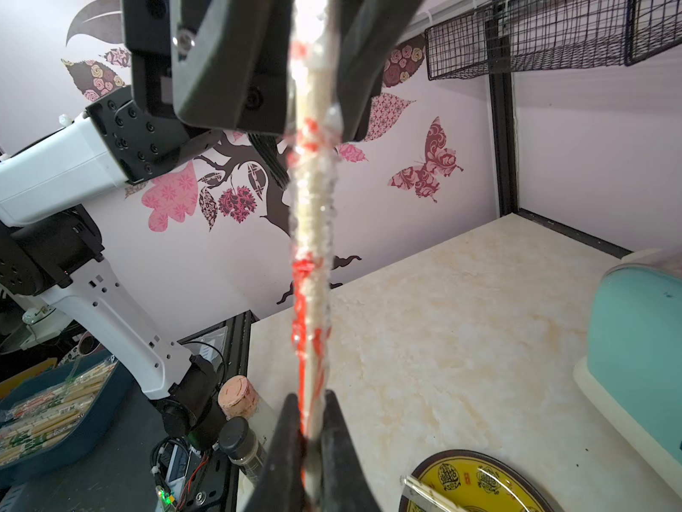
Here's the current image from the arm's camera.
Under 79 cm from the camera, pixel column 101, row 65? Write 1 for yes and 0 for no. 1
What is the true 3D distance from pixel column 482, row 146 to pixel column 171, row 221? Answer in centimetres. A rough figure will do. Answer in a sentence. It's about 76 cm.
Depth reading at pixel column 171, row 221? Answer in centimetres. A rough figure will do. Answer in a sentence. Pixel column 171, row 221 sits about 62 cm away.
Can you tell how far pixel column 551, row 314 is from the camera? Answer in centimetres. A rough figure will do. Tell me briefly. Looks like 49 cm.
